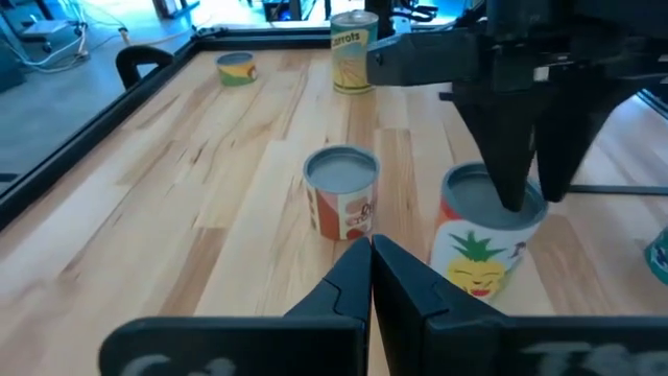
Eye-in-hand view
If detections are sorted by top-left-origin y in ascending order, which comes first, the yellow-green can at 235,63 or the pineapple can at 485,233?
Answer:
The yellow-green can
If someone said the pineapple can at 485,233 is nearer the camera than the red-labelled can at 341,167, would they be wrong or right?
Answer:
Right
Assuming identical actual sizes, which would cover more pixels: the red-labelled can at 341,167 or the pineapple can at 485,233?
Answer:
The pineapple can
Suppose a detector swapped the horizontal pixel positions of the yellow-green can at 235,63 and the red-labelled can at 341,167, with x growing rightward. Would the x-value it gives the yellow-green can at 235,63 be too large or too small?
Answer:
Too large
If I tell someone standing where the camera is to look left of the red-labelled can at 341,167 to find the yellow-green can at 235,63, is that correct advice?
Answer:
Yes
